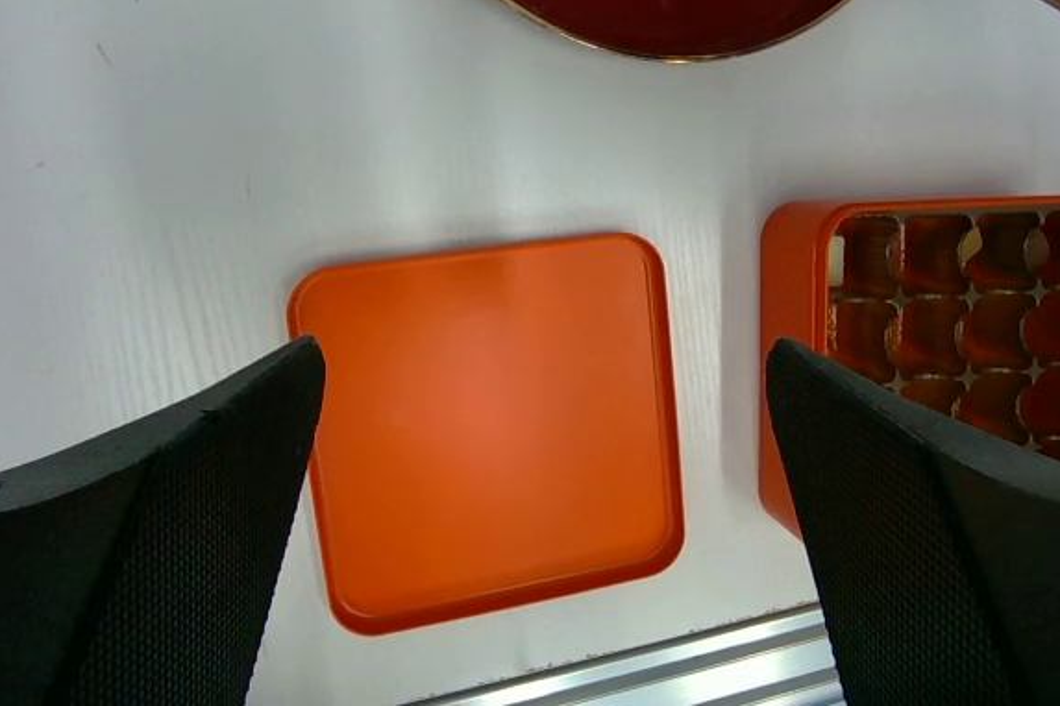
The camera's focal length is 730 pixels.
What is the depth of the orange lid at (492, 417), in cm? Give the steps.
Physical span ≈ 18.7 cm
Edges: (469, 251), (519, 603)
Span in pixels = √((519 − 469)² + (603 − 251)²) = 356 px
Distance from the camera = focal length × physical span ÷ span in pixels = 730 × 18.7 ÷ 356 = 38.3 cm
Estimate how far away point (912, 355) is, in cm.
37.7
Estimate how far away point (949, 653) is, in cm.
8.3
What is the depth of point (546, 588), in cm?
38.2
